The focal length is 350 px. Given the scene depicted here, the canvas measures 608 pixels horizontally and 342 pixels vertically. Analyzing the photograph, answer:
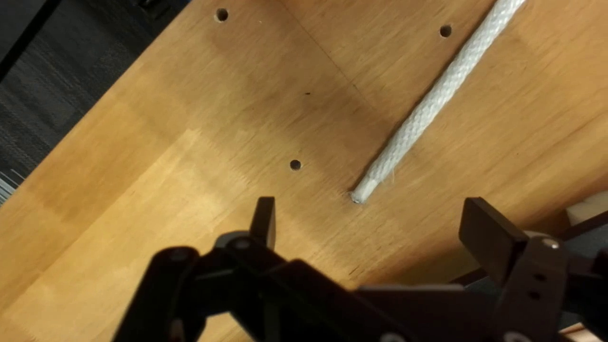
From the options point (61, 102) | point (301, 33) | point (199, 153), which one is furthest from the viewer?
point (61, 102)

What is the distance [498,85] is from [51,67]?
1.202 metres

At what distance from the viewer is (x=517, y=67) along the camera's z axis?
0.277 meters

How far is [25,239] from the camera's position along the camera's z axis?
1.042 feet

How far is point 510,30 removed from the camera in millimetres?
271

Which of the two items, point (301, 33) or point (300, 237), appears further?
point (300, 237)

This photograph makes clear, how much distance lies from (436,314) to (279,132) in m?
0.224

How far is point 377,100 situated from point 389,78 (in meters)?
0.019

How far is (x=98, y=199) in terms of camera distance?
309 mm

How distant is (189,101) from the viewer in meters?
0.289

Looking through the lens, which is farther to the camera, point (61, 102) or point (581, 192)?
point (61, 102)

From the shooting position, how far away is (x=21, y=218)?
0.314 m

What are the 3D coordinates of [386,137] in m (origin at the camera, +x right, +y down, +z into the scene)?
(0.068, -0.030, 0.291)

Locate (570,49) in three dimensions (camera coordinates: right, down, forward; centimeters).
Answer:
(20.7, -9.7, 27.3)

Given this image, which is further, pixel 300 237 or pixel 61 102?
pixel 61 102

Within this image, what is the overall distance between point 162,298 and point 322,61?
23.1 centimetres

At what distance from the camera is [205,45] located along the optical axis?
0.279 m

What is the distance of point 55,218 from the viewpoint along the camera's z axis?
0.313 metres

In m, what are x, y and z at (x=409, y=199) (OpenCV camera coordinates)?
(0.090, 0.023, 0.303)

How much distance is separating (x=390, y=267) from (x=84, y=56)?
110.0cm

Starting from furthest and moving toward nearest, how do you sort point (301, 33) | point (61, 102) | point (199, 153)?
point (61, 102) → point (199, 153) → point (301, 33)

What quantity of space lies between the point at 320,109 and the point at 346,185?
6.8 centimetres

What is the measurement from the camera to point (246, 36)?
0.907ft
